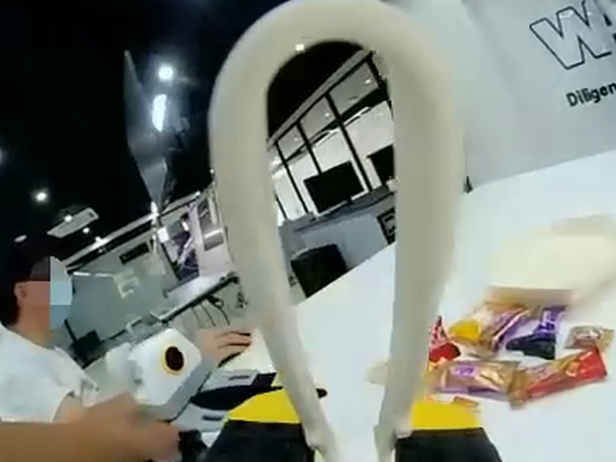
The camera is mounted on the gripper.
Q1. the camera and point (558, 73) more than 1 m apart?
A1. Yes.

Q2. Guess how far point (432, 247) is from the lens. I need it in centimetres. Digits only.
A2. 4.6

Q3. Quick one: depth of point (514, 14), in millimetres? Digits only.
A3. 1836

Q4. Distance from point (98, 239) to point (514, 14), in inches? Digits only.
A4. 235.8

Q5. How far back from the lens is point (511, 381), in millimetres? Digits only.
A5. 216

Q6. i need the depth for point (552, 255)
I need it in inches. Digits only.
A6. 14.5

